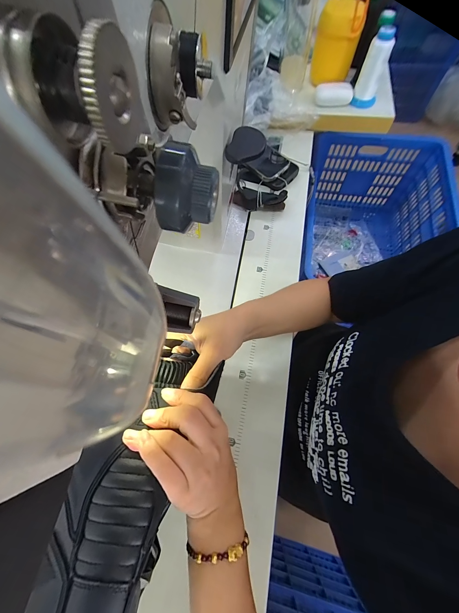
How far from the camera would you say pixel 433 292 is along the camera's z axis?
230 mm

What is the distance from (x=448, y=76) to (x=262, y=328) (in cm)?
222.9

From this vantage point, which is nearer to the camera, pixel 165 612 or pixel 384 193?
pixel 165 612

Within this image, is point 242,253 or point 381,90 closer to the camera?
point 242,253

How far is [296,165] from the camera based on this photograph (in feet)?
1.76

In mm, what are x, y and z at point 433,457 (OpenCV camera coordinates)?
(161, 119, 192)

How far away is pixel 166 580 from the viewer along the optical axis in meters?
0.32

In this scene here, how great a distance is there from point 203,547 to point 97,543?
8.2cm

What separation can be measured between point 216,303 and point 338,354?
0.24 meters

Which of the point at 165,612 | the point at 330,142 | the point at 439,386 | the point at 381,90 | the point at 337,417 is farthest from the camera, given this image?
the point at 330,142

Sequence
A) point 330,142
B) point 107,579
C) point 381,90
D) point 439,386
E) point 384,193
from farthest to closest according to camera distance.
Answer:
point 384,193
point 330,142
point 381,90
point 439,386
point 107,579

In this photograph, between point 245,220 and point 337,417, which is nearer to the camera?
point 337,417

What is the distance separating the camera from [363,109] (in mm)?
564

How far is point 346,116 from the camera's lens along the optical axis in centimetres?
55.5

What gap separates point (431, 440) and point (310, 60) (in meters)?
0.84

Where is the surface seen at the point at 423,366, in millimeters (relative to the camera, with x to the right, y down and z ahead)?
(177, 55, 221)

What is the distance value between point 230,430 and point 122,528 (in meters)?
0.21

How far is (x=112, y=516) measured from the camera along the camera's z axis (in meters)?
0.18

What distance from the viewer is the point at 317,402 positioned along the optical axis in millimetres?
338

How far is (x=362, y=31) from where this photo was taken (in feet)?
1.72

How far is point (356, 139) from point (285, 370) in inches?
32.86

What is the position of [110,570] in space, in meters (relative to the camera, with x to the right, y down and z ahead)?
(-0.079, 0.176, 0.162)

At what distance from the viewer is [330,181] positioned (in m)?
0.97
